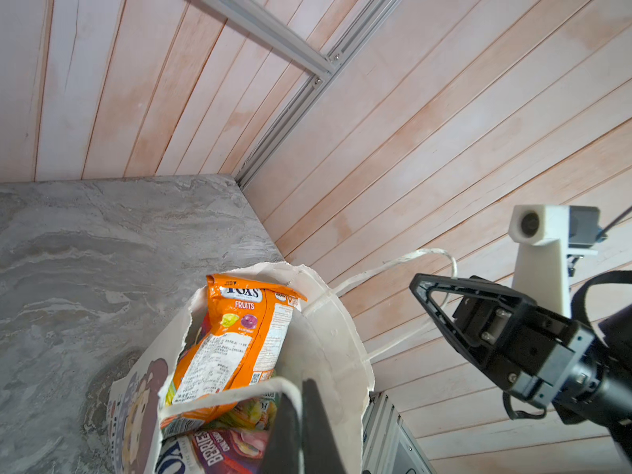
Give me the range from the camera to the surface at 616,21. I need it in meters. about 0.453 m
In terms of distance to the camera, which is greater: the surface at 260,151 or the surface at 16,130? the surface at 260,151
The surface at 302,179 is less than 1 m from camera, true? yes
